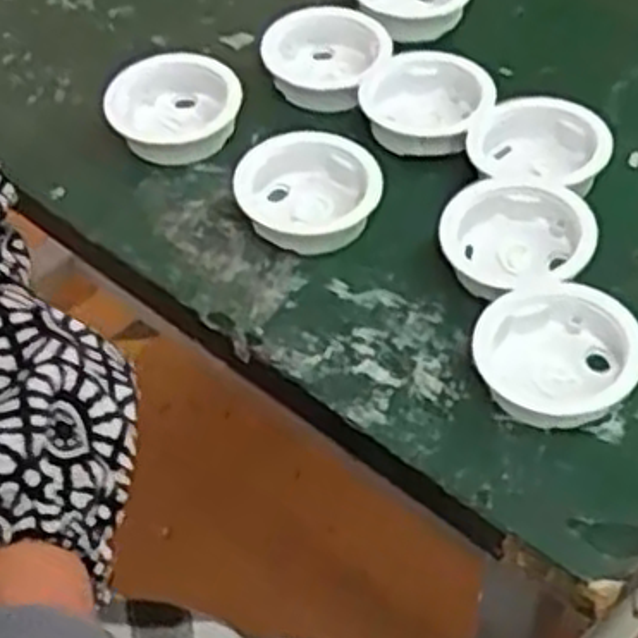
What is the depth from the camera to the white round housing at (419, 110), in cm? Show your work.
Edge pixels: (358, 98), (496, 98)
True span parallel to the image plane ≈ 7.8 cm
Apparent span = 496 - 358 = 138 px
Focal length ≈ 1040 px
Distance from the camera = focal length · true span / apparent span = 1040 · 7.8 / 138 = 58.8 cm
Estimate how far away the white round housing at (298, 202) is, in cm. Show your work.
Edge pixels: (231, 189), (383, 189)
True span parallel to the image plane ≈ 7.8 cm
Apparent span = 383 - 231 = 152 px
Distance from the camera = focal length · true span / apparent span = 1040 · 7.8 / 152 = 53.4 cm
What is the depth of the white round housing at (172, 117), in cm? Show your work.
Edge pixels: (101, 104), (242, 104)
True span parallel to the image plane ≈ 7.8 cm
Apparent span = 242 - 101 = 141 px
Distance from the camera = focal length · true span / apparent span = 1040 · 7.8 / 141 = 57.5 cm
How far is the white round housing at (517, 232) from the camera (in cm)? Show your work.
Edge pixels: (437, 239), (598, 239)
True span parallel to the image plane ≈ 7.9 cm
Apparent span = 598 - 437 = 161 px
Distance from the camera = focal length · true span / apparent span = 1040 · 7.9 / 161 = 51.0 cm
